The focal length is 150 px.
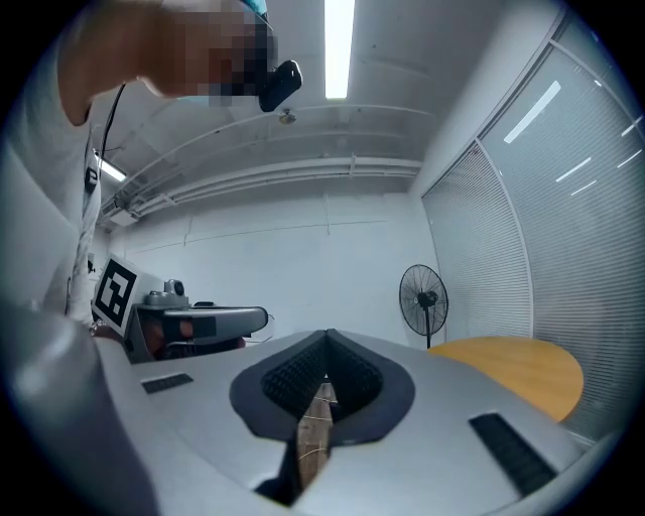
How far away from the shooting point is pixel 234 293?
6.889 feet

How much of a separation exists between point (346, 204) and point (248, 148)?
210.5cm

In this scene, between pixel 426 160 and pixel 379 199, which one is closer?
pixel 426 160

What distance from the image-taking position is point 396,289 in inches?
78.80

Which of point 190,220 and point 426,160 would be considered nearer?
point 426,160

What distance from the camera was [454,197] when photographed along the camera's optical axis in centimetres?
134.2

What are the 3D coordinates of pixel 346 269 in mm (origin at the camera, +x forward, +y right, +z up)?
(2098, 306, -176)

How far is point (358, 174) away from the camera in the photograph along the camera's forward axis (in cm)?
199.6

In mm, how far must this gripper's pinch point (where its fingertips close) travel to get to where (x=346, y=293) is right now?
2007

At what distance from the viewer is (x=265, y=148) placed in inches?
92.67

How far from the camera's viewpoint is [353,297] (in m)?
2.023

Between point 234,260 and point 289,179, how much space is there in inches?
58.57

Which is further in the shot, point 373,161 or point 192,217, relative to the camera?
point 192,217

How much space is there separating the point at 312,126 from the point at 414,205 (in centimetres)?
207.0

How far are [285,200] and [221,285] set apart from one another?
172.0 centimetres

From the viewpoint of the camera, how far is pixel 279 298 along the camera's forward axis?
206.3 cm

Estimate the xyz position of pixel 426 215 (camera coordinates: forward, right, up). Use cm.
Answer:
(189.7, 145.9, 59.5)

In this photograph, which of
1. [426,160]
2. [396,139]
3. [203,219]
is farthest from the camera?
[203,219]

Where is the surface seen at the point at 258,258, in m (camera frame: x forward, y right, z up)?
(2.187, -0.983, -0.023)

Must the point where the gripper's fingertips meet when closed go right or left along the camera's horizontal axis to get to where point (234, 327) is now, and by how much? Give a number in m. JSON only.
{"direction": "left", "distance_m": 0.086}

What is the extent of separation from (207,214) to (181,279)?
4.283 ft

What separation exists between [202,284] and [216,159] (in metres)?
2.391

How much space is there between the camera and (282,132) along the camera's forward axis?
6.751ft

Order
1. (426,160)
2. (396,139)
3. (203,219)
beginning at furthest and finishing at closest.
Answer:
(203,219) → (396,139) → (426,160)

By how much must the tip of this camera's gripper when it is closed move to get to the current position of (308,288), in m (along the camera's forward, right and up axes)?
(1.967, -0.203, -0.386)

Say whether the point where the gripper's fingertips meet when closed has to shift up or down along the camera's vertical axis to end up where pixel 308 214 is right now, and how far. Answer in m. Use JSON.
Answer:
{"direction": "up", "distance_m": 0.709}

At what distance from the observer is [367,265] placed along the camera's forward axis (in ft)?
6.862
